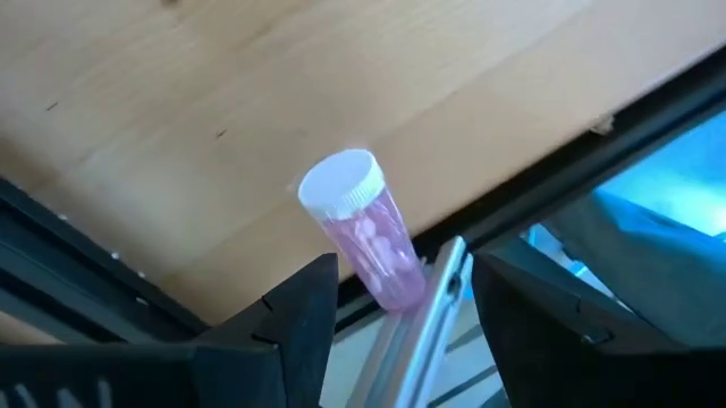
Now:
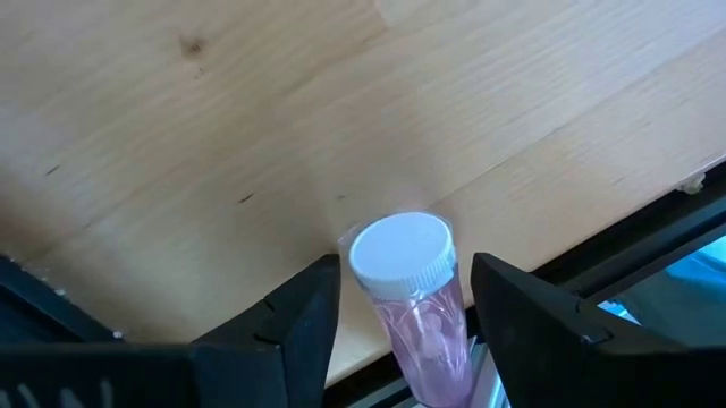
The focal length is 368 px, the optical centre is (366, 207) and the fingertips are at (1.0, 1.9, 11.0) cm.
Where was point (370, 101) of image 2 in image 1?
[321, 48]
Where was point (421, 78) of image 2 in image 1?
[362, 29]
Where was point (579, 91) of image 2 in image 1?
[498, 40]
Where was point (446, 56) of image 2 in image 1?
[382, 8]
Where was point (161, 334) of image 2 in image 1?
[154, 256]
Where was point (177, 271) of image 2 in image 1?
[164, 199]
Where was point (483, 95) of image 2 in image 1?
[416, 44]
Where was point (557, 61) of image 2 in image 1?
[475, 15]
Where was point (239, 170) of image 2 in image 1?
[214, 108]
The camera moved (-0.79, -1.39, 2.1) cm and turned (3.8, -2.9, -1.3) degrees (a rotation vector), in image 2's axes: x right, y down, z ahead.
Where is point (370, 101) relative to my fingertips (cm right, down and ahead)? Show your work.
Same point in image 1: (321, 48)
Lens distortion: small
With the camera's turn undone = (321, 48) rotated by (-3.8, 2.9, 1.3) degrees = (344, 76)
Shift in x = 344 - 370 = -26 px
Pixels from centre = 344 - 366 = -22 px
Depth = (focal length * move right - pixels from centre * move ahead) / shift = (368 * (-0.79) - (-22) * 2.1) / (-26) = (-290.72 - (-46.2)) / (-26) = -244.52 / (-26) = 9.4 cm
Right of the camera = (x - centre x) * depth / focal length = (370 - 366) * 9.4 / 368 = 0.1 cm
Down from the camera = (y - centre y) * depth / focal length = (101 - 207) * 9.4 / 368 = -2.7 cm
From the fingertips = (right, down, depth) - fingertips = (0.1, -2.7, 9.4) - (1.0, 1.9, 11.0) = (-0.9, -4.6, -1.6) cm
Is that point where the fingertips would close? no
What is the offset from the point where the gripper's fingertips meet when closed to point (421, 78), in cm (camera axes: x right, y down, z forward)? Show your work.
Same point in image 1: (362, 29)
Lens distortion: small
With the camera's turn undone = (362, 29) rotated by (-3.8, 2.9, 1.3) degrees = (384, 58)
Shift in x = 384 - 421 = -37 px
Pixels from centre = 384 - 366 = 18 px
Depth = (focal length * move right - pixels from centre * move ahead) / shift = (368 * (-0.79) - 18 * 2.1) / (-37) = (-290.72 - 37.8) / (-37) = -328.52 / (-37) = 8.9 cm
Right of the camera = (x - centre x) * depth / focal length = (421 - 366) * 8.9 / 368 = 1.3 cm
Down from the camera = (y - centre y) * depth / focal length = (78 - 207) * 8.9 / 368 = -3.1 cm
From the fingertips = (right, down, depth) - fingertips = (1.3, -3.1, 8.9) - (1.0, 1.9, 11.0) = (0.3, -5.0, -2.1) cm
Is that point where the fingertips would close? no
